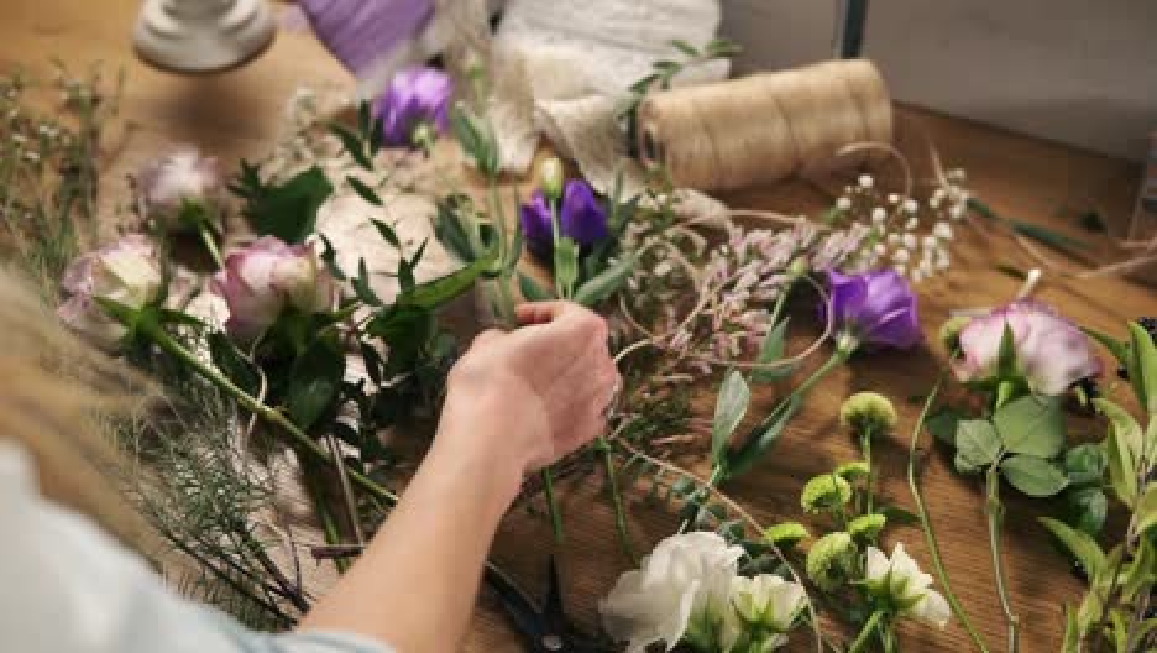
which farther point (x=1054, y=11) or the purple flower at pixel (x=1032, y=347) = point (x=1054, y=11)
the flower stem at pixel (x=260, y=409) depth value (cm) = 104.1
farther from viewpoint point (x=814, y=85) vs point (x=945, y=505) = point (x=814, y=85)
